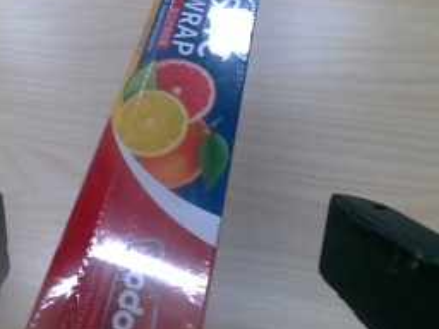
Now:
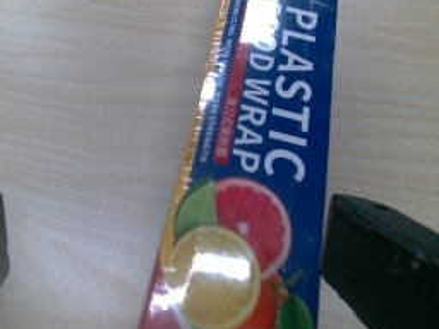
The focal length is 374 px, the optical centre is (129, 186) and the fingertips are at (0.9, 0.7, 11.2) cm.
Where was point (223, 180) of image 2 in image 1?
[163, 60]
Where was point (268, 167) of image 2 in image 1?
[200, 51]
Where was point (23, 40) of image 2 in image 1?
[20, 6]
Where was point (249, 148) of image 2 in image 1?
[186, 39]
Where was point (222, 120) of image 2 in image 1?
[165, 23]
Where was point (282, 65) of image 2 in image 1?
out of view
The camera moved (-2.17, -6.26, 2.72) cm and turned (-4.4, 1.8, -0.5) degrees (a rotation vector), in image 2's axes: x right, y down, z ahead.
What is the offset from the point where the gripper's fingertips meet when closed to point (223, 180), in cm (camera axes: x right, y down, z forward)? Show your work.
In image 1: (163, 60)
Lens distortion: small
Without the rotation = (163, 60) rotated by (4.4, -1.8, 0.5) degrees = (153, 28)
Parallax in y = 28 - 180 = -152 px
Pixels from centre = 28 - 186 = -158 px
Depth = (focal length · move down - pixels from centre · move ahead) / parallax = (374 · (-6.26) - (-158) · 2.72) / (-152) = (-2341.24 - (-429.76)) / (-152) = -1911.48 / (-152) = 12.6 cm
Right of the camera = (x - centre x) · depth / focal length = (223 - 129) · 12.6 / 374 = 3.2 cm
Down from the camera = (y - centre y) · depth / focal length = (180 - 186) · 12.6 / 374 = -0.2 cm
Offset = (right, down, depth) - fingertips = (3.2, -0.2, 12.6) - (0.9, 0.7, 11.2) = (2.3, -0.9, 1.4) cm
Between the fingers? no
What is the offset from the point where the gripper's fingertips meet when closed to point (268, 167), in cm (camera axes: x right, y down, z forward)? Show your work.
In image 1: (200, 51)
Lens distortion: small
Without the rotation = (200, 51) rotated by (4.4, -1.8, 0.5) degrees = (191, 19)
Parallax in y = 19 - 167 = -148 px
Pixels from centre = 19 - 186 = -167 px
Depth = (focal length · move down - pixels from centre · move ahead) / parallax = (374 · (-6.26) - (-167) · 2.72) / (-148) = (-2341.24 - (-454.24)) / (-148) = -1887 / (-148) = 12.8 cm
Right of the camera = (x - centre x) · depth / focal length = (268 - 129) · 12.8 / 374 = 4.8 cm
Down from the camera = (y - centre y) · depth / focal length = (167 - 186) · 12.8 / 374 = -0.7 cm
Offset = (right, down, depth) - fingertips = (4.8, -0.7, 12.8) - (0.9, 0.7, 11.2) = (3.9, -1.4, 1.6) cm
Between the fingers? no
